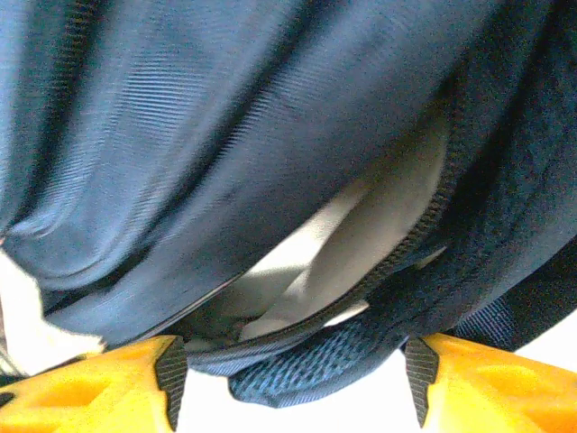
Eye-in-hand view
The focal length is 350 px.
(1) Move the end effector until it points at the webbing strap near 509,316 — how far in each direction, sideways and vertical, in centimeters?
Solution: Right by 5.2 centimeters, up by 1.4 centimeters.
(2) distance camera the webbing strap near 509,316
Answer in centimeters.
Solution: 8.5 centimeters.
